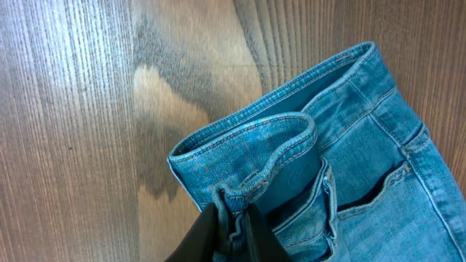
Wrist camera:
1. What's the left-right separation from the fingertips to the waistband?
right 83 millimeters
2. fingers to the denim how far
122 millimeters
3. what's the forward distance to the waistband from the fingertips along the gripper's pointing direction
107 millimeters
